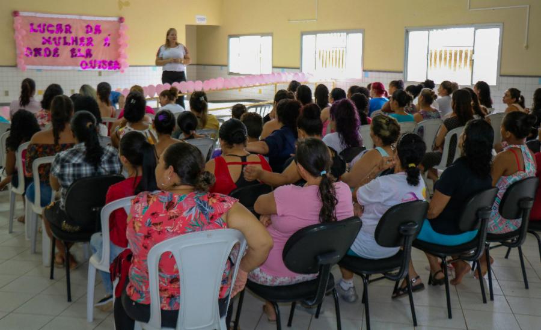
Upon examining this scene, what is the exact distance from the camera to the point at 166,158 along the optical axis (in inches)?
84.4

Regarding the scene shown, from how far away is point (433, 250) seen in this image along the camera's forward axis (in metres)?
3.05

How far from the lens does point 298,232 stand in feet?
7.48

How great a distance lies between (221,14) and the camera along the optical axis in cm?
1438

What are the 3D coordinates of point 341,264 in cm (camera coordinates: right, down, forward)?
(38, 53, 288)

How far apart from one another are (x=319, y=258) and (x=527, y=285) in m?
1.88

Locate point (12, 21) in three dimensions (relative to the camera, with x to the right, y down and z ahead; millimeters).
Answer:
(-4932, -2745, 10297)

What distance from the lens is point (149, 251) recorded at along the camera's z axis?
199cm

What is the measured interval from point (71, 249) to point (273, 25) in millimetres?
10365

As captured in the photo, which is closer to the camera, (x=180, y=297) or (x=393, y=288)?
(x=180, y=297)

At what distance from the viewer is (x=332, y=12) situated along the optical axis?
12.2 m

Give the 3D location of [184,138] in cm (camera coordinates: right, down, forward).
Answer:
(-68, -21, 427)

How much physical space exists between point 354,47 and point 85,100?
8.58 meters

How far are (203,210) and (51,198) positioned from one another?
2.13 meters

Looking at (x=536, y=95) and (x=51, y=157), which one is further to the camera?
(x=536, y=95)

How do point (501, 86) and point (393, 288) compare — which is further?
point (501, 86)

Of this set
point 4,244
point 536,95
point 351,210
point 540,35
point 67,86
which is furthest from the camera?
point 67,86

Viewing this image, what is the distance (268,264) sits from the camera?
2549 mm

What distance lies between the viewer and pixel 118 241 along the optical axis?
2762 mm

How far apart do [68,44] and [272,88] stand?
5067 mm

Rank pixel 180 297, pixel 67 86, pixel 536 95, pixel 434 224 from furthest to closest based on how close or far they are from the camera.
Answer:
1. pixel 67 86
2. pixel 536 95
3. pixel 434 224
4. pixel 180 297

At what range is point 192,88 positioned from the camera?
9.41 m

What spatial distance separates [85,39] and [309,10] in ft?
16.6
